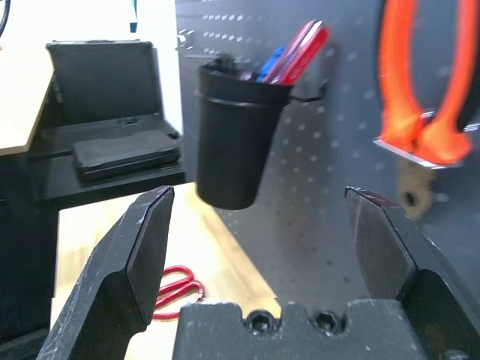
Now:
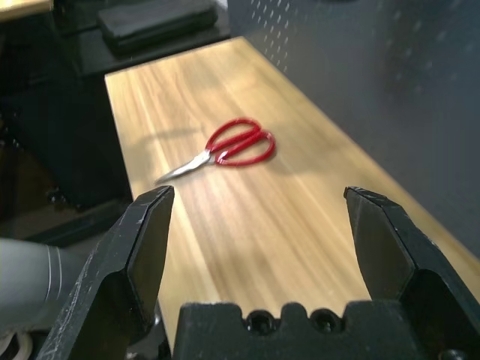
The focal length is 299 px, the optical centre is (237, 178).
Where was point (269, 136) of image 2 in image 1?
[200, 286]
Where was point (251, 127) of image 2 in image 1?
[185, 276]
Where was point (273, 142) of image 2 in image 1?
[203, 291]
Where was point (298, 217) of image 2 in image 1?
out of view
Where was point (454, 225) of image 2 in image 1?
out of view
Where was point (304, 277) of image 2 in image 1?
out of view
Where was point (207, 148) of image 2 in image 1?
hidden
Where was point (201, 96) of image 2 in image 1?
hidden
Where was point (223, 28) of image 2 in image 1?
[184, 164]
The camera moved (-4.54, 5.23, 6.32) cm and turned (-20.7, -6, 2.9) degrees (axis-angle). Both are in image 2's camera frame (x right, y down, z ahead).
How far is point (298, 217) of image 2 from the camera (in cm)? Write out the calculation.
In image 1: out of view, so can't triangulate
Estimated depth ≈ 32.5 cm
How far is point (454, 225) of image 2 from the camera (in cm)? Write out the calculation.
In image 1: out of view, so can't triangulate
Estimated depth ≈ 28.2 cm
